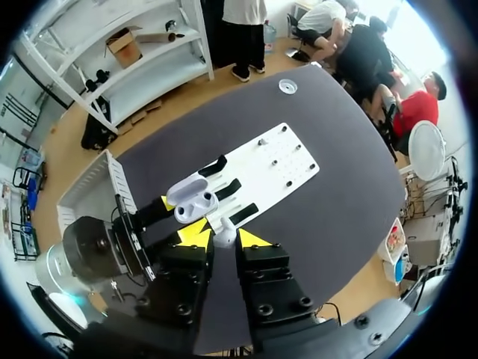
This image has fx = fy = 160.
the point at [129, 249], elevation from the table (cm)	19.9
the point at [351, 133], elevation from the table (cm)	0.0
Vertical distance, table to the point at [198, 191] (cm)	19.1
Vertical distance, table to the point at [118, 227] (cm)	19.9
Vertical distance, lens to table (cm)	35.5
